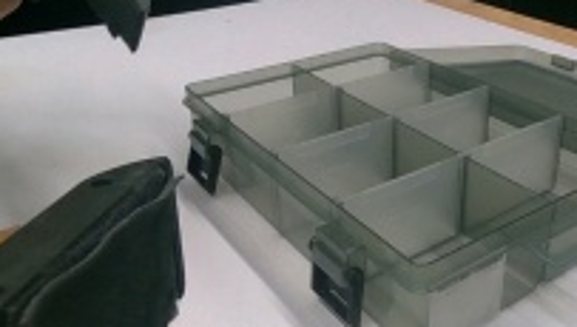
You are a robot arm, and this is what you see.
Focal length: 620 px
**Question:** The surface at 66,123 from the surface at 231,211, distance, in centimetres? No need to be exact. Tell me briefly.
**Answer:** Somewhere around 16 cm.

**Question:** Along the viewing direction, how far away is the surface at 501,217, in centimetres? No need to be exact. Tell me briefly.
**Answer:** Roughly 24 cm from the viewpoint.

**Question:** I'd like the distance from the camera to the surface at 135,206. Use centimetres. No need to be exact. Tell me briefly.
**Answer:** 7 cm.

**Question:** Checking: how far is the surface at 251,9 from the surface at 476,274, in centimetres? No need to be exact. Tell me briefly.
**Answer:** About 49 cm apart.

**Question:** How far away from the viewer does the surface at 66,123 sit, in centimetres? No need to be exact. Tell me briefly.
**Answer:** 41 cm, roughly.

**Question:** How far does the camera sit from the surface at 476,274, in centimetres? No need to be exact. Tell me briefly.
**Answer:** 20 cm, roughly.

